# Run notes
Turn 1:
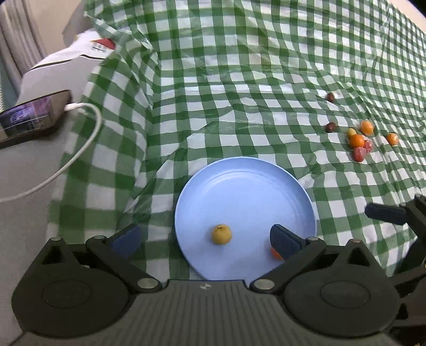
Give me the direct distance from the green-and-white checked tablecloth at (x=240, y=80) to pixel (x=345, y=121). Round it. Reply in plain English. It comes to 0.30m.
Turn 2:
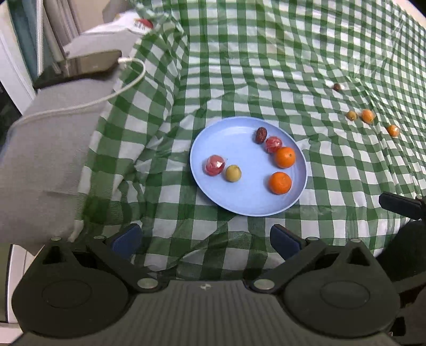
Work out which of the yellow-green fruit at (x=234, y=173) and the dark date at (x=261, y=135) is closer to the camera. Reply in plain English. Pretty sure it's the yellow-green fruit.
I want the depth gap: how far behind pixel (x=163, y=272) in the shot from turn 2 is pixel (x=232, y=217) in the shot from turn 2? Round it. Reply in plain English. My estimate is 0.04m.
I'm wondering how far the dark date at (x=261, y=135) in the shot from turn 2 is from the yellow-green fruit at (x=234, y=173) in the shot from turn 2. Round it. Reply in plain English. Best guess: 0.10m.
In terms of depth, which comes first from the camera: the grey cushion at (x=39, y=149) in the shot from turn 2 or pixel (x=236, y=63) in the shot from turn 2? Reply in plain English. The grey cushion at (x=39, y=149) in the shot from turn 2 is closest.
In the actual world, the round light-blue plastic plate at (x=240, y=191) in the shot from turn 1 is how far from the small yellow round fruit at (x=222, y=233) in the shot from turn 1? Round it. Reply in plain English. Looks like 0.08m.
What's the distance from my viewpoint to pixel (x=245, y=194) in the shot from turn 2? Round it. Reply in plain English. Somewhere near 0.31m.
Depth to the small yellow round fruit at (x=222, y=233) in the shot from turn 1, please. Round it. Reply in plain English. I'd estimate 0.24m.
